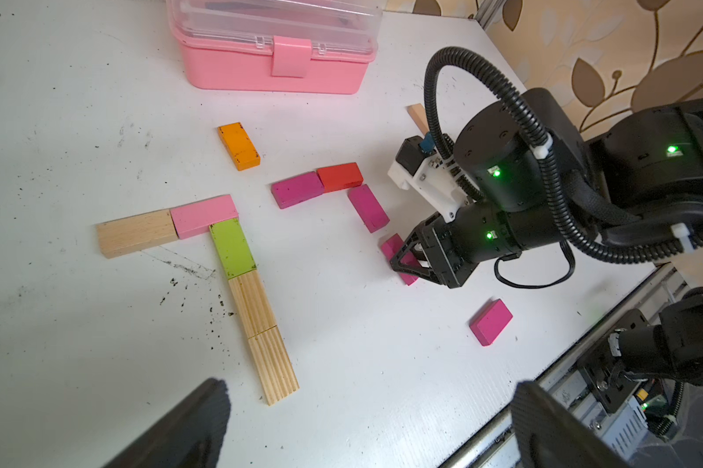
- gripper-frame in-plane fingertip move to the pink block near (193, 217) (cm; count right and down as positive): (-18.7, 4.1)
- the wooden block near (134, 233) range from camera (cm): 28.2
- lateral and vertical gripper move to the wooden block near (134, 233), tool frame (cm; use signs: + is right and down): (-22.9, 4.4)
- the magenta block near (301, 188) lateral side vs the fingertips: left
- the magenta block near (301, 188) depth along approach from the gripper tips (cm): 28.7
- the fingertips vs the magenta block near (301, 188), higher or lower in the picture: lower
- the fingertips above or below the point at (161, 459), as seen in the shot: above
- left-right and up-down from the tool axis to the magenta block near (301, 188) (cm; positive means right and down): (-8.8, 3.7)
